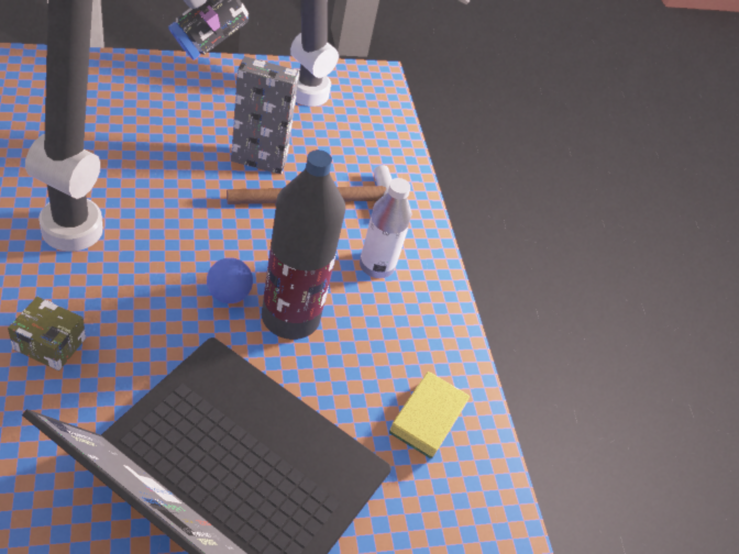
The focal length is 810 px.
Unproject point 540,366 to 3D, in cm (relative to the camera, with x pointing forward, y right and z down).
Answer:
(229.9, 48.2, 25.3)

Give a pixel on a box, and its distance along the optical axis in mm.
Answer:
(263, 114), 1295 mm

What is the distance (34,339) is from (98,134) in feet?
1.514

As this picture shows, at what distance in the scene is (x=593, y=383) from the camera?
7.533 feet

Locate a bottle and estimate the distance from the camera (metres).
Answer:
[302, 250], 1.023 metres

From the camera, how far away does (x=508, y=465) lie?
110.3 cm

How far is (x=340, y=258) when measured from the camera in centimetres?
128.6

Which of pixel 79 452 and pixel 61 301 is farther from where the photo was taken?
pixel 61 301

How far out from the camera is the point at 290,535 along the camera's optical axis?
0.971 metres

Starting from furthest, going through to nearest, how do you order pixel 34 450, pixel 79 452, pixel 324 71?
pixel 324 71 > pixel 34 450 > pixel 79 452

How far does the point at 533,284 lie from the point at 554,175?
537 mm

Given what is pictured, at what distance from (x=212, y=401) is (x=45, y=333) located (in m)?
0.232

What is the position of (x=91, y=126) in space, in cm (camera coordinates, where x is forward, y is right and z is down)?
(137.5, -47.2, -25.5)

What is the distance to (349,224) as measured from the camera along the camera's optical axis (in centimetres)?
133.7

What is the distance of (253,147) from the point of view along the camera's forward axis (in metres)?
1.350

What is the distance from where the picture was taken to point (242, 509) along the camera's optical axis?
981mm

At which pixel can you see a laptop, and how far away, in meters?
[229,461], 1.018 meters

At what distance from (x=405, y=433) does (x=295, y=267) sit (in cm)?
26.4

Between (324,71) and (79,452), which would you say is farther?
(324,71)

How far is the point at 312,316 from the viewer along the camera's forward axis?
1142 millimetres
